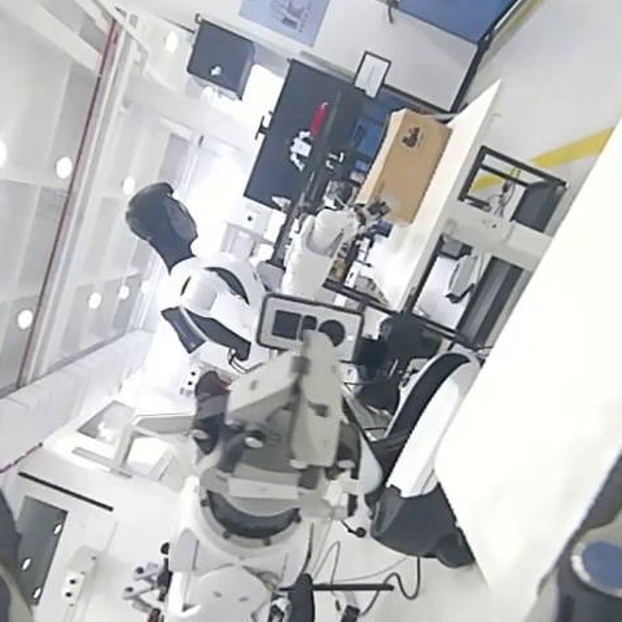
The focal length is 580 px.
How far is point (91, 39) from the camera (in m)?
4.846
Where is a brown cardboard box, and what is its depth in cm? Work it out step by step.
Position in the image: (412, 149)
Endpoints: (387, 204), (424, 114)
Apparent span = sqrt((424 - 387)^2 + (204 - 114)^2) = 97 px
Actual span: about 31.8 cm
Depth = focal length * actual span / apparent span = 580 * 31.8 / 97 = 190.1 cm
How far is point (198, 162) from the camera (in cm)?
547.6
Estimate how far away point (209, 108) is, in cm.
518.3
